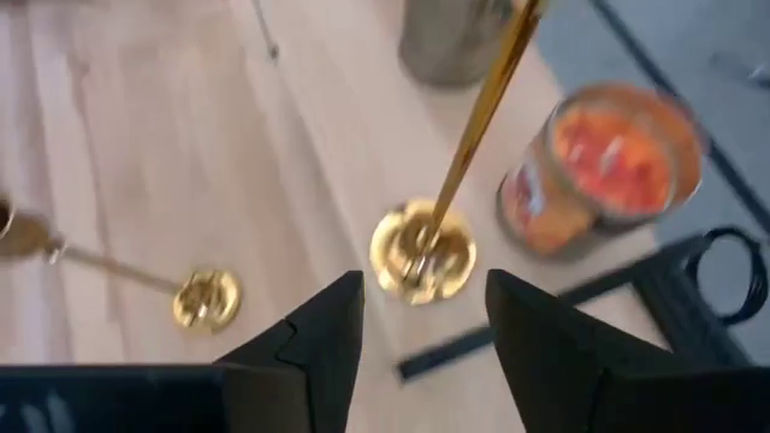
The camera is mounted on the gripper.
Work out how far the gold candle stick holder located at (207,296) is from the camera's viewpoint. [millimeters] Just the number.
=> 387
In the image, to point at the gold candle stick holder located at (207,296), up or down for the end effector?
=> down
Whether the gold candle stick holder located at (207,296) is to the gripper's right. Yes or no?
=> No.
